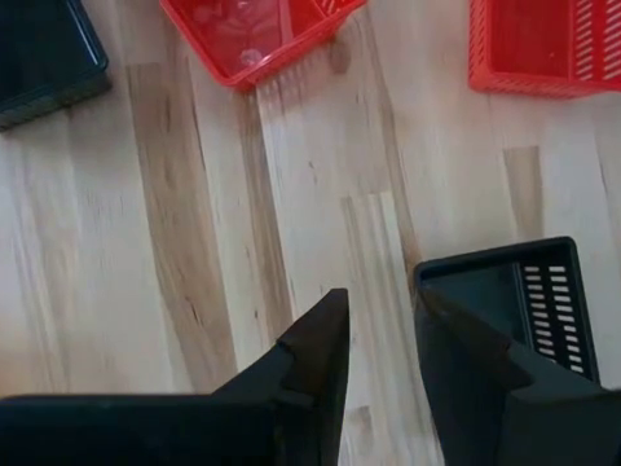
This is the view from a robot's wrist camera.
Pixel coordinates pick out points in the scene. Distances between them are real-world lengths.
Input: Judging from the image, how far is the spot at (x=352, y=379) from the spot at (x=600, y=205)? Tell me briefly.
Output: ~9.6 in
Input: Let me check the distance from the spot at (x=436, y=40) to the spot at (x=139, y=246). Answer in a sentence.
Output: I'd say 10.6 in.
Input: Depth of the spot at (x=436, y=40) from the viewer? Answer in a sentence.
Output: Its depth is about 12.6 in.
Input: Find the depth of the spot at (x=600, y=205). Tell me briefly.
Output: Around 12.6 in.
